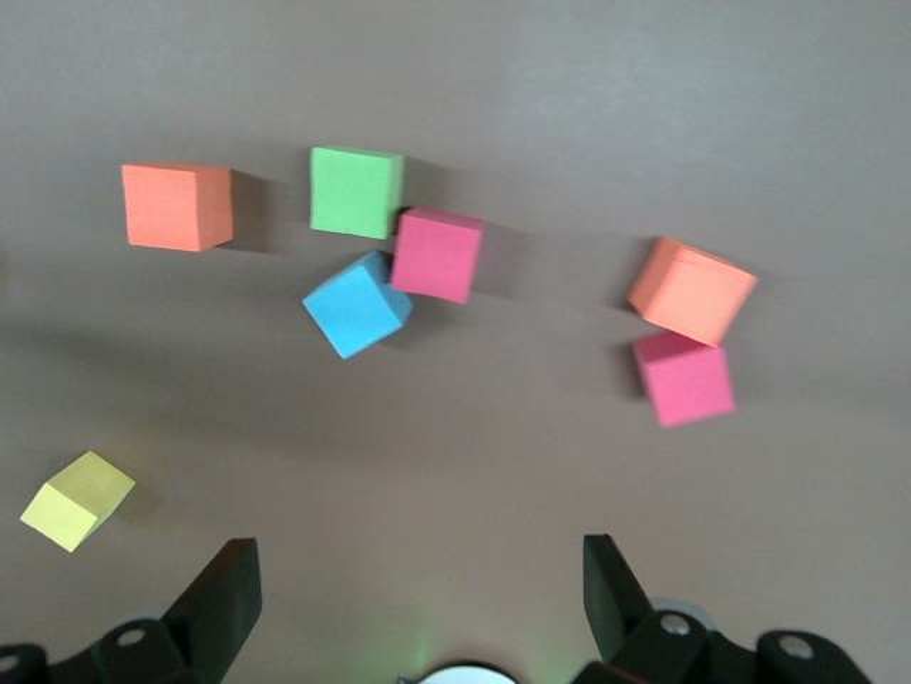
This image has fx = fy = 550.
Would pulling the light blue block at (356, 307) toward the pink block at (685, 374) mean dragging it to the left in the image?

no

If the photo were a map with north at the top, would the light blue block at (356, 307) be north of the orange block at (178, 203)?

no

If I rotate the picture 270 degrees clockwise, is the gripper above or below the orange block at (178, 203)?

above

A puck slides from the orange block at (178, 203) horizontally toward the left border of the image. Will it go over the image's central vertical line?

no

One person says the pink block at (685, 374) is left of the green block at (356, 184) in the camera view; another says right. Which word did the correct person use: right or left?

right

